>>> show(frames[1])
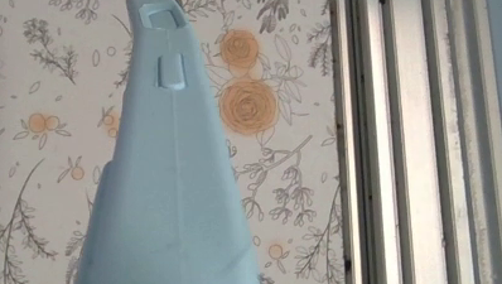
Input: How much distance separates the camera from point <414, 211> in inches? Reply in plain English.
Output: The camera is separated from point <414, 211> by 15.1 inches.
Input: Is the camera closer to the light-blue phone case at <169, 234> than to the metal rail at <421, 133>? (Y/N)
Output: Y.
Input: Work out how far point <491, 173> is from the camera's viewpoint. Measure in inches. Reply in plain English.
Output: The estimated depth of point <491, 173> from the camera is 15.7 inches.
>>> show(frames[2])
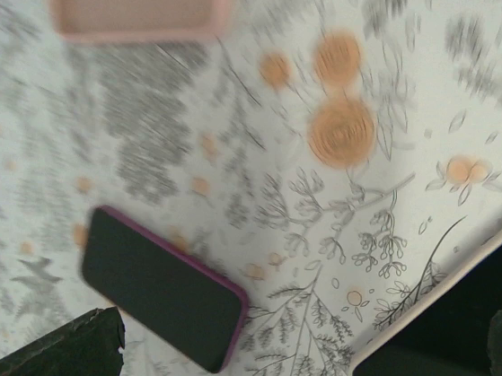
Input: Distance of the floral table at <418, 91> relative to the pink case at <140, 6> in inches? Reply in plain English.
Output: The pink case at <140, 6> and the floral table at <418, 91> sit about 7.6 inches from each other.
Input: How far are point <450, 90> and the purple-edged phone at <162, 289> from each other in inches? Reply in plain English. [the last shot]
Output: Point <450, 90> and the purple-edged phone at <162, 289> are 9.0 inches apart.
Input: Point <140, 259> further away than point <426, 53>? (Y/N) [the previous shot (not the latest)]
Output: N.
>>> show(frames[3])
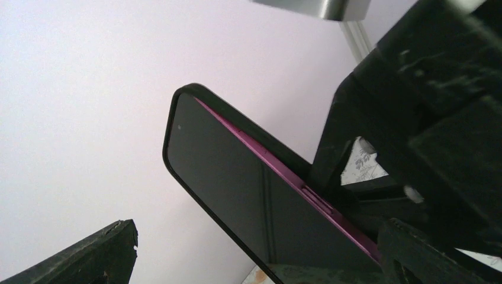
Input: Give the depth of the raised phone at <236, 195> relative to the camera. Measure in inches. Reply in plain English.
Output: In camera coordinates, the raised phone at <236, 195> has a depth of 5.7 inches.
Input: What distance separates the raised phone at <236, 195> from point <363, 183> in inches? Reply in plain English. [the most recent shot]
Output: The Euclidean distance from the raised phone at <236, 195> to point <363, 183> measures 2.6 inches.
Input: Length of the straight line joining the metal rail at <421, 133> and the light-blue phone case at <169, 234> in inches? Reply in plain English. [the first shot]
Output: As the crow flies, the metal rail at <421, 133> to the light-blue phone case at <169, 234> is 14.0 inches.
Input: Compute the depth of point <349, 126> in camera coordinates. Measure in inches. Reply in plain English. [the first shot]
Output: From the lens, point <349, 126> is about 15.3 inches away.
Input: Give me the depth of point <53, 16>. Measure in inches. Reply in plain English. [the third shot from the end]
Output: Seen from the camera, point <53, 16> lies at a depth of 13.9 inches.
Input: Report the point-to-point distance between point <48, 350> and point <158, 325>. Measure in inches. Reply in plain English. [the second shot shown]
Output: The real-world distance between point <48, 350> and point <158, 325> is approximately 9.3 inches.
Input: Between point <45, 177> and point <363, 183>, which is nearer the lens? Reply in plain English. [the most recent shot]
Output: Between point <363, 183> and point <45, 177>, the one closer to the camera is point <363, 183>.
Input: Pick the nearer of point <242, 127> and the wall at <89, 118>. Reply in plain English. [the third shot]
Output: Of point <242, 127> and the wall at <89, 118>, the shallower in depth is point <242, 127>.
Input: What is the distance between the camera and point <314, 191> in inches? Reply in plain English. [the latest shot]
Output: Point <314, 191> has a depth from the camera of 4.5 inches.
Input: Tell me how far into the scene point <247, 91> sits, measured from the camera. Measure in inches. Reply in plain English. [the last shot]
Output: The distance from the camera to point <247, 91> is 18.0 inches.
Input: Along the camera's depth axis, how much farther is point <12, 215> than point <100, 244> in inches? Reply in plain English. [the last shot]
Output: Compared with point <100, 244>, point <12, 215> is farther from the lens by 9.4 inches.
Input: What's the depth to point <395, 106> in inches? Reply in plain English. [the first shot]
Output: Point <395, 106> lies at roughly 15.6 inches from the camera.
